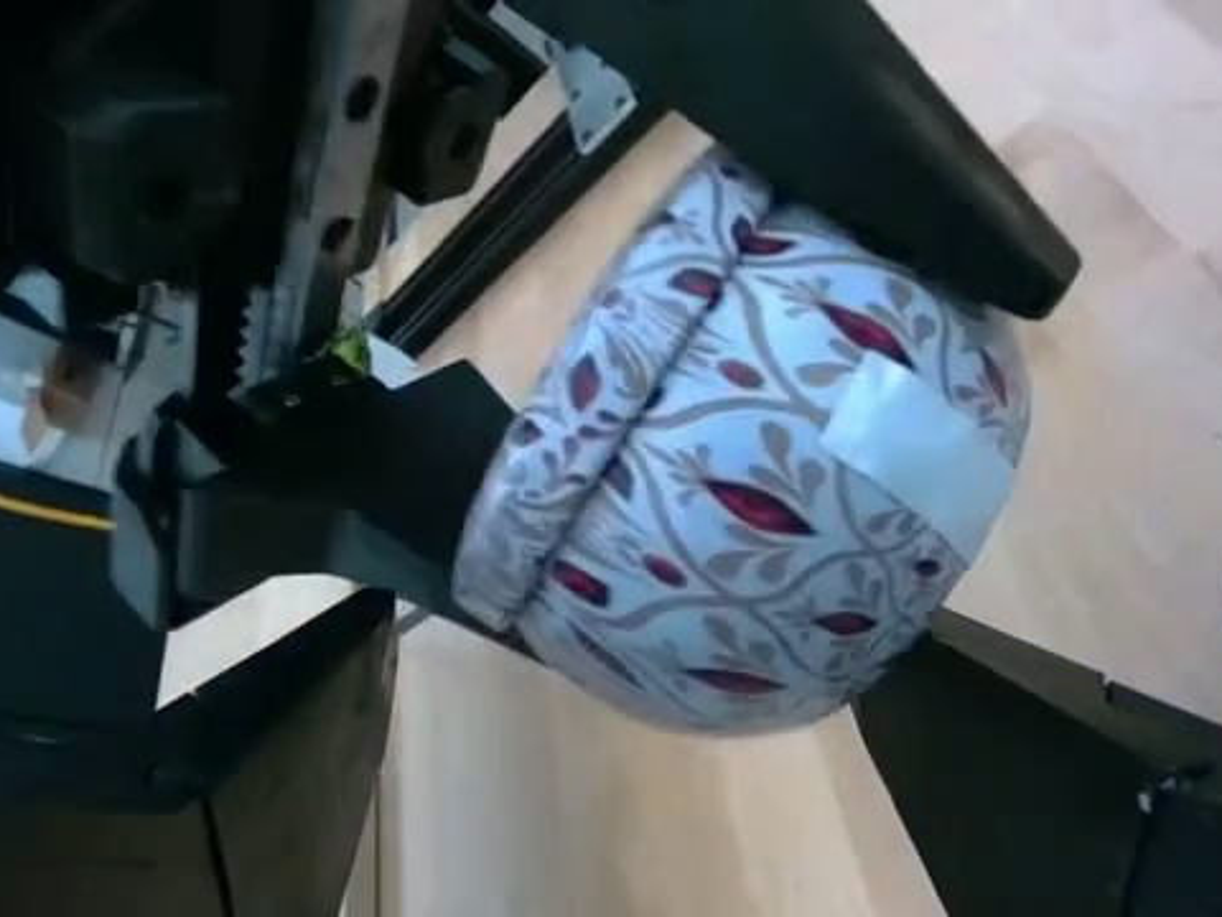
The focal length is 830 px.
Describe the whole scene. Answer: A dark robotic gripper is close to a rounded, pale object decorated with red and grey-brown leaves and vines, which has a plain whitish patch on it. Light wooden surfaces are visible behind it, along with dark panels and metal parts of the equipment.
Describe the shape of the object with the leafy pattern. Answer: It is rounded and squat, with bulging sides and a seam running around it near one end.
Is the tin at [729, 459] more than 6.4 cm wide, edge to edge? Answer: No.
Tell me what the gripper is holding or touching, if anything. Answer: The gripper appears to be holding a rounded, pale object with a red and grey-brown floral pattern between its dark fingers.
